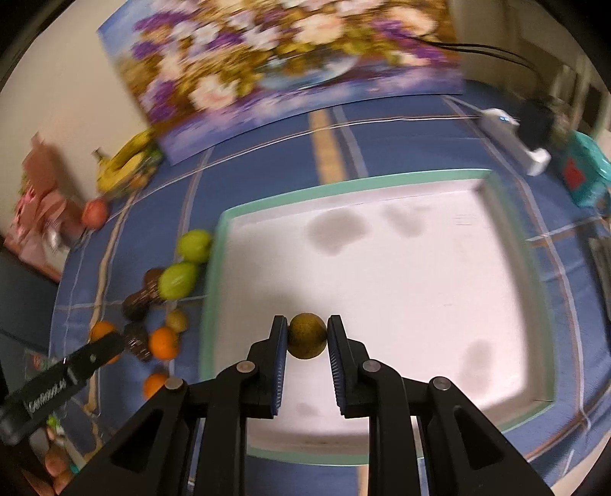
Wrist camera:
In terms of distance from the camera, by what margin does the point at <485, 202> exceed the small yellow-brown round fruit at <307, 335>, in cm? 6.3
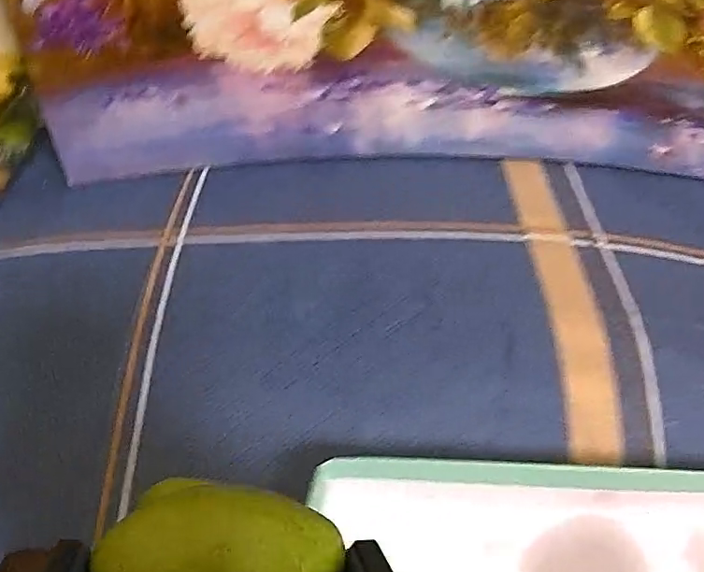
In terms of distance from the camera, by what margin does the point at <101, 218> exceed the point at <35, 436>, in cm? 10.1
